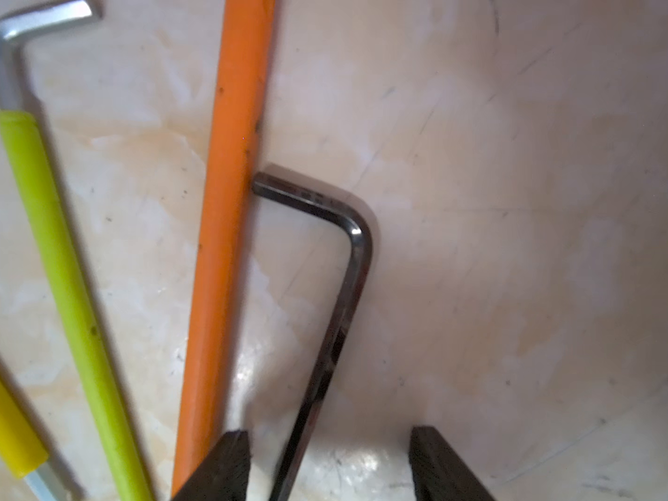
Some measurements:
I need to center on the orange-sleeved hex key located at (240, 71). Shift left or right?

Looks like left.

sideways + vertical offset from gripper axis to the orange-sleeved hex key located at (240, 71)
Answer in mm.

Shift 21 mm left and 96 mm up.

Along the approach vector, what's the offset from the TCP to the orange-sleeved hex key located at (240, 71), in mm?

That'd be 28 mm.

